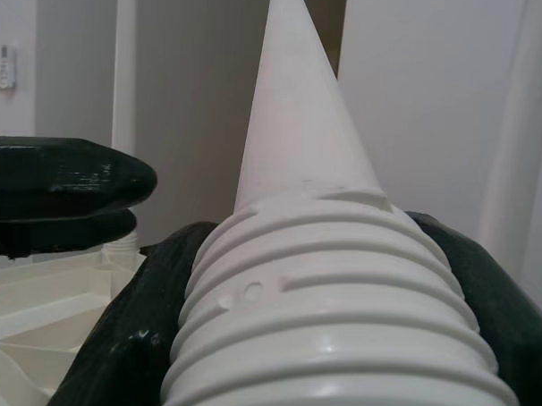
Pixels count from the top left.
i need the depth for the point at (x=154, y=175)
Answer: 11.8 centimetres
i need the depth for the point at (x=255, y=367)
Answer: 5.3 centimetres
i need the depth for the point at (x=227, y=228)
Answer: 6.6 centimetres
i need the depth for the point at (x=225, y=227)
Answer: 6.6 centimetres
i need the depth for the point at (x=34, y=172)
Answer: 9.6 centimetres
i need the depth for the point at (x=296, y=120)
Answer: 7.6 centimetres
